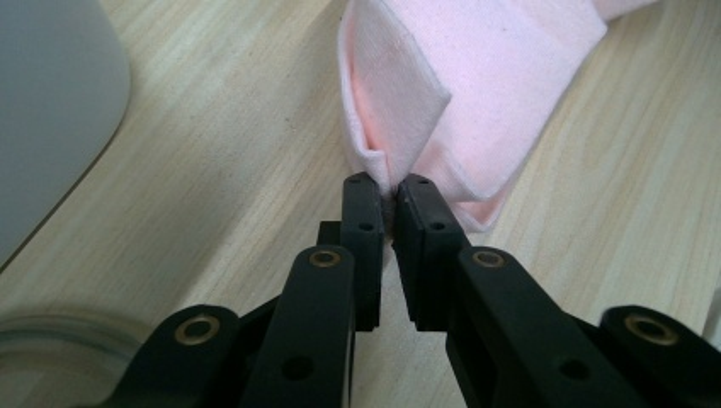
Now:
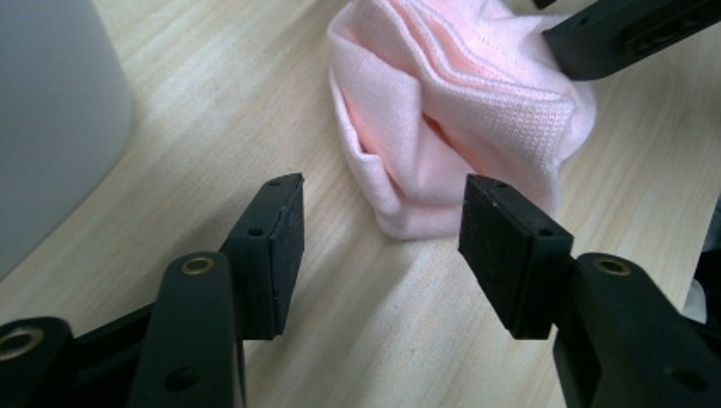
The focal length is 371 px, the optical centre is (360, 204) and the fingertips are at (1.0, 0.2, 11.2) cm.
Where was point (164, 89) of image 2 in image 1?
[161, 53]
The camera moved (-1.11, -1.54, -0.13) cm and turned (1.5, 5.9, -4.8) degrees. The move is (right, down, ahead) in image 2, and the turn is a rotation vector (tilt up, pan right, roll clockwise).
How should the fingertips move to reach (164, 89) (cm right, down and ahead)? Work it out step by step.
In image 1: (161, 53)
Lens distortion: small
Without the rotation = (161, 53) rotated by (-1.5, -5.9, 4.8) degrees = (125, 37)
Disparity in y = 37 - 89 = -52 px
Pixels from centre = 37 - 204 = -167 px
Depth = (focal length * move down - pixels from centre * move ahead) / disparity = (371 * (-1.54) - (-167) * (-0.13)) / (-52) = (-571.34 - 21.71) / (-52) = -593.05 / (-52) = 11.4 cm
Right of the camera = (x - centre x) * depth / focal length = (164 - 360) * 11.4 / 371 = -6.0 cm
Down from the camera = (y - centre y) * depth / focal length = (89 - 204) * 11.4 / 371 = -3.5 cm
From the fingertips = (right, down, depth) - fingertips = (-6.0, -3.5, 11.4) - (1.0, 0.2, 11.2) = (-7.0, -3.7, 0.2) cm
Would closing now pinch that exact spot? no
